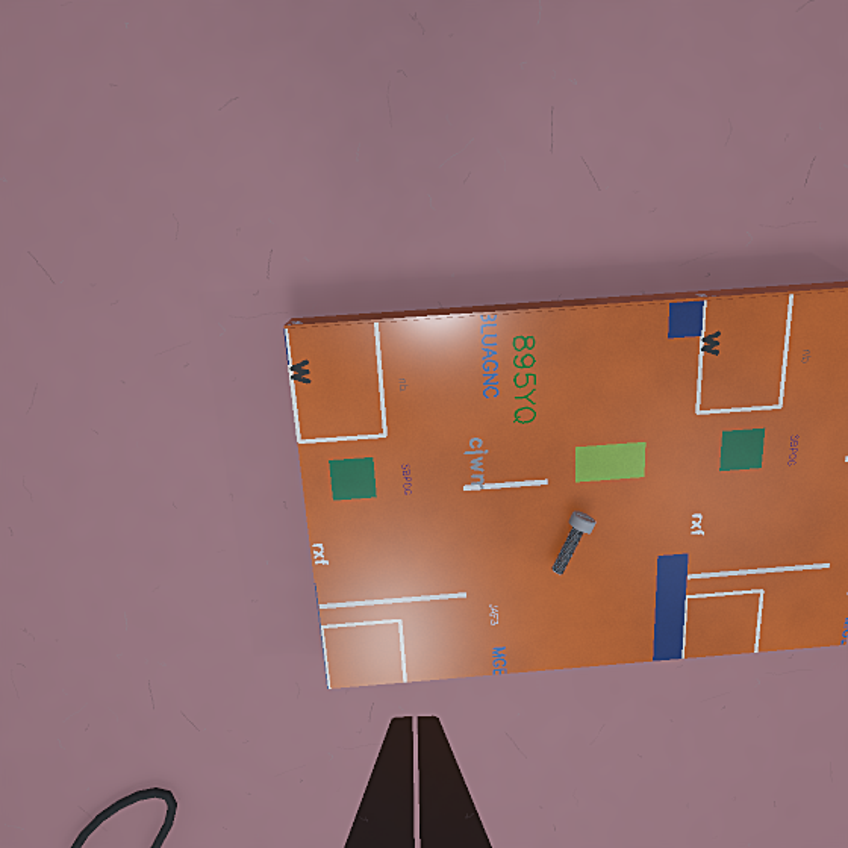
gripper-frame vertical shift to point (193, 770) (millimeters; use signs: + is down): 126
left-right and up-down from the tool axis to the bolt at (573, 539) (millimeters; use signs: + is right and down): 62, -1
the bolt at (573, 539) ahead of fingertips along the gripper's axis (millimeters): 105
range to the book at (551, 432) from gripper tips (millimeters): 129
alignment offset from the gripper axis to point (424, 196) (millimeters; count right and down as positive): 5, -128
